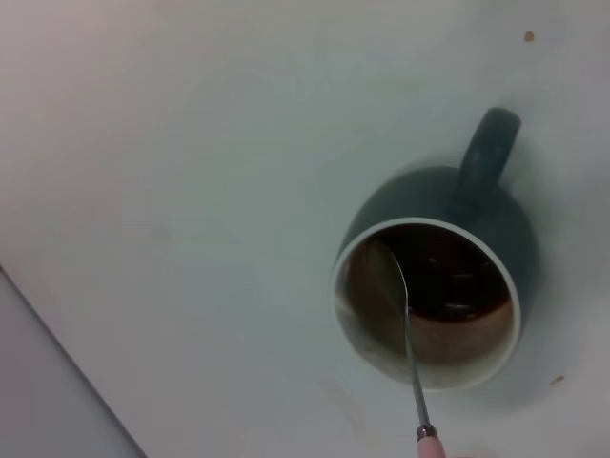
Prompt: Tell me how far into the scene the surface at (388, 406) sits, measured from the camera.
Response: approximately 357 mm

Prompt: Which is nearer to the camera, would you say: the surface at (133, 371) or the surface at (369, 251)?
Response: the surface at (369, 251)

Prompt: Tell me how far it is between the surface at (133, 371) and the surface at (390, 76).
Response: approximately 276 mm

